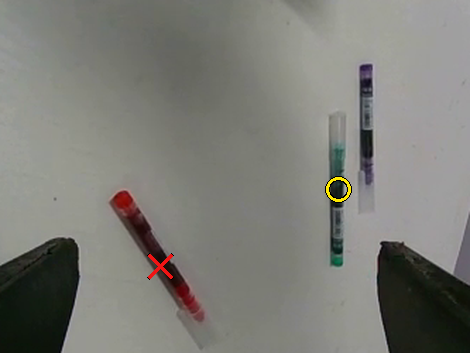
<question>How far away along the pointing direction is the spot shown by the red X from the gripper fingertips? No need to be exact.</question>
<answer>~9 cm</answer>
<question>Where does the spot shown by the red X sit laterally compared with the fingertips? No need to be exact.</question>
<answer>left: 5 cm</answer>
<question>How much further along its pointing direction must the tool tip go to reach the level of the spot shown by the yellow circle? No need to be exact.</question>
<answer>~22 cm</answer>
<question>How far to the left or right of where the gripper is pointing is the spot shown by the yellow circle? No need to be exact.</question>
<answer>right: 8 cm</answer>
